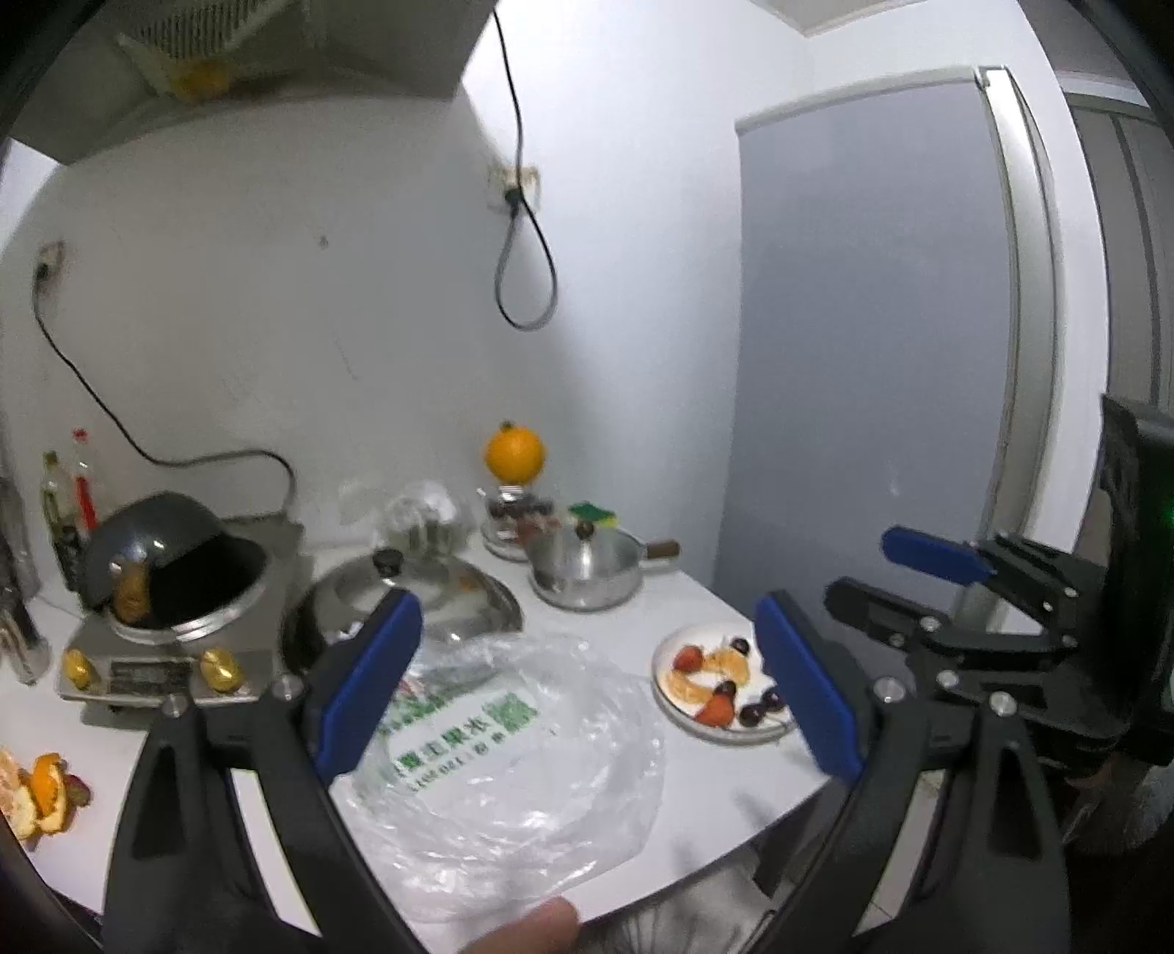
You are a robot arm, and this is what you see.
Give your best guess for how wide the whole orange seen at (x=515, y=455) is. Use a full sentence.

The real width of the whole orange seen at (x=515, y=455) is roughly 0.090 m.

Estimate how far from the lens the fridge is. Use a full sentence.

Looking through the camera, the fridge is about 0.464 m away.

